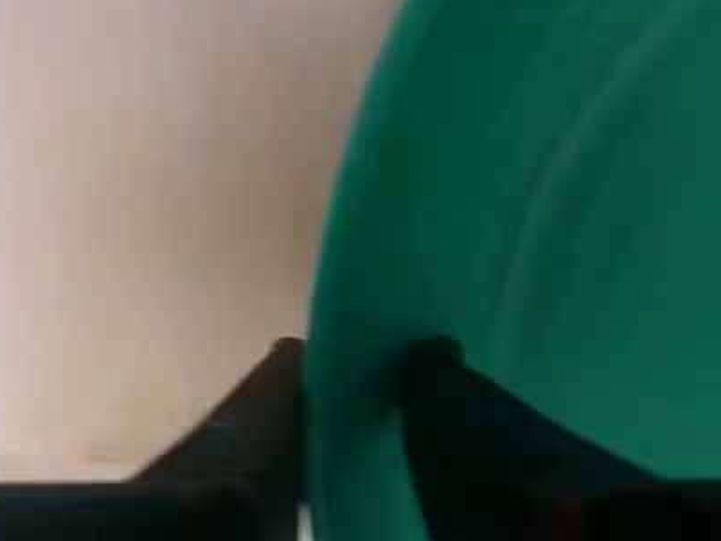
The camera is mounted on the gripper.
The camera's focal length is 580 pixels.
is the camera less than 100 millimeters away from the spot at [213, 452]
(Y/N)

Y

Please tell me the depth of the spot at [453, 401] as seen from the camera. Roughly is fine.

80 millimeters

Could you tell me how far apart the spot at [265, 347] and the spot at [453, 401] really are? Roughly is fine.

64 millimeters

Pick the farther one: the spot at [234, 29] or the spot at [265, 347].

the spot at [265, 347]

